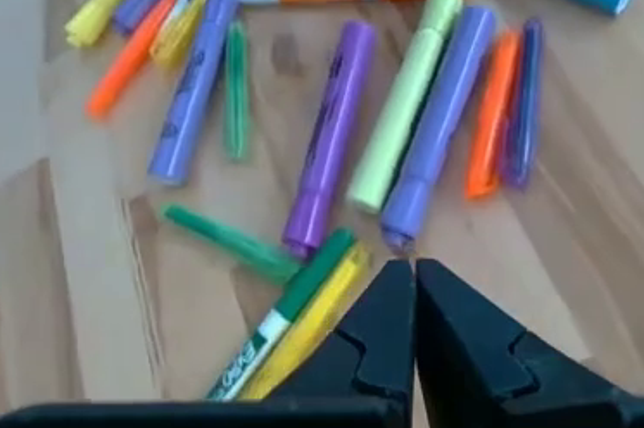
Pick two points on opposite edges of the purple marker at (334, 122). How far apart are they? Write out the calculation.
Real size ≈ 12.2 cm
Opposite edges: (297, 256), (363, 22)
Size in the image = √((363 − 297)² + (256 − 22)²) = 243 px
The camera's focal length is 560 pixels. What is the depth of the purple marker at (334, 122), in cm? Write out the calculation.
Distance = focal length × real size ÷ size in the image = 560 × 12.2 ÷ 243 = 28.1 cm
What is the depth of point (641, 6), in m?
0.264
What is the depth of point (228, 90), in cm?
29.9
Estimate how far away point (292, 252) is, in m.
0.260
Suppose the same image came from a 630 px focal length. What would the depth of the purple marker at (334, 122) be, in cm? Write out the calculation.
Distance = focal length × real size ÷ size in the image = 630 × 12.2 ÷ 243 = 31.6 cm
